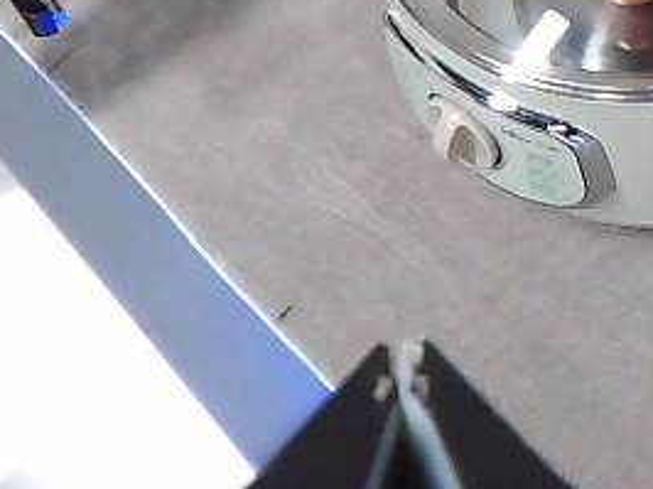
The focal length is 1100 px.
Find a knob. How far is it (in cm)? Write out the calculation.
Position in the image: (460, 138)
Opposite edges: (431, 116), (493, 163)
Size in the image = sqrt((493 - 431)**2 + (163 - 116)**2) = 78 px
Actual size ~ 3.3 cm
Depth = focal length * actual size / size in the image = 1100 * 3.3 / 78 = 46.5 cm
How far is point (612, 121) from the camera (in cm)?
41.2
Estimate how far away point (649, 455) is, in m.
0.47
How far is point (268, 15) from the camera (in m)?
0.62
